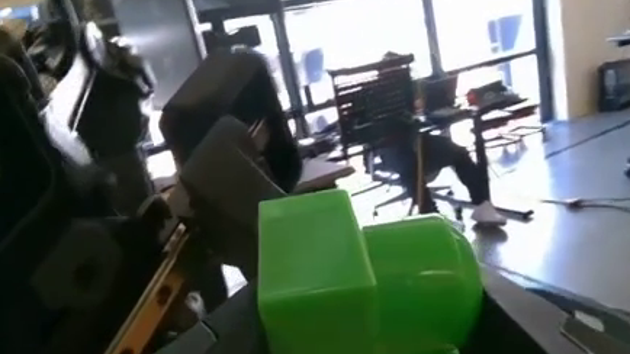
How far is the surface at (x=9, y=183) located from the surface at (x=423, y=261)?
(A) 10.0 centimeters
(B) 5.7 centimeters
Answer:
A
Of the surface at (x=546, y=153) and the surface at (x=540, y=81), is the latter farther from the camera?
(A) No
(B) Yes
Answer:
B
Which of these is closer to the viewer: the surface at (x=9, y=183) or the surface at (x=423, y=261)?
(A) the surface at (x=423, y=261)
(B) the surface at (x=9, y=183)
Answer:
A
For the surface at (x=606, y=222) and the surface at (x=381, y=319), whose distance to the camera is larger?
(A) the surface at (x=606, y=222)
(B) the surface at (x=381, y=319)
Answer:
A
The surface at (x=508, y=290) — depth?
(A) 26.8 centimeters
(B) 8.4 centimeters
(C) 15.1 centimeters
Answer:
B
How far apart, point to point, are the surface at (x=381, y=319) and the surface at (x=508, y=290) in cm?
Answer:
2.6 centimeters.
